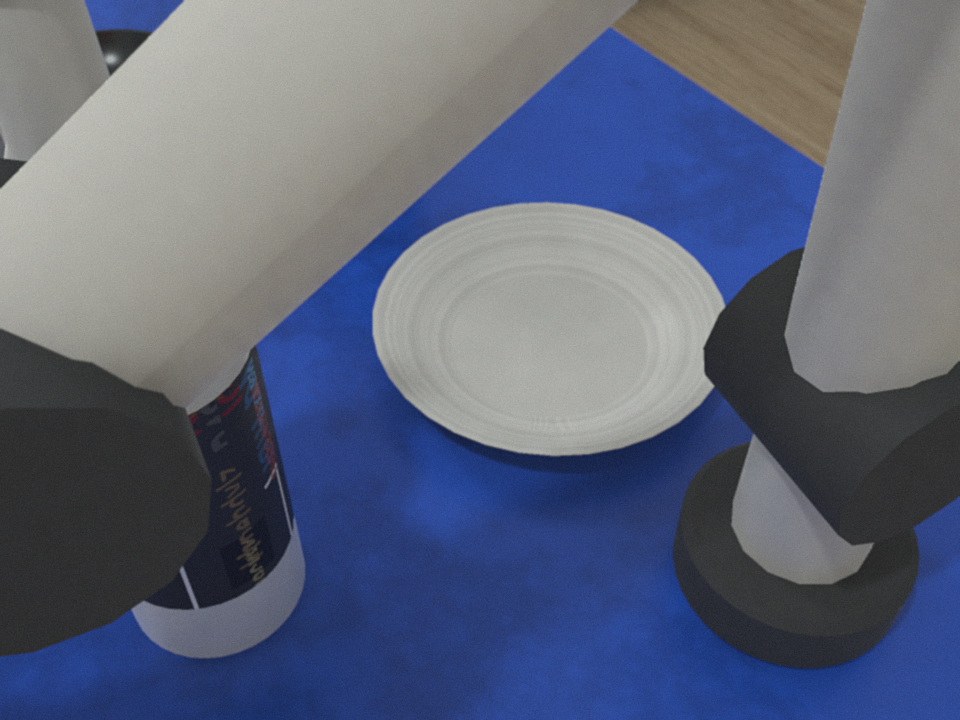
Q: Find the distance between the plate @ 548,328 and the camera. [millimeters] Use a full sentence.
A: The plate @ 548,328 lies at roughly 570 millimetres from the camera.
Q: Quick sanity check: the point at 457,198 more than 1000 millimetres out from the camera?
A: no
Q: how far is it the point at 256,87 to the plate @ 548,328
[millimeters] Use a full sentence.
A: The distance from the point at 256,87 to the plate @ 548,328 is 396 millimetres.
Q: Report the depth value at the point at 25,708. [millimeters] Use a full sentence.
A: From the lens, the point at 25,708 is about 428 millimetres away.
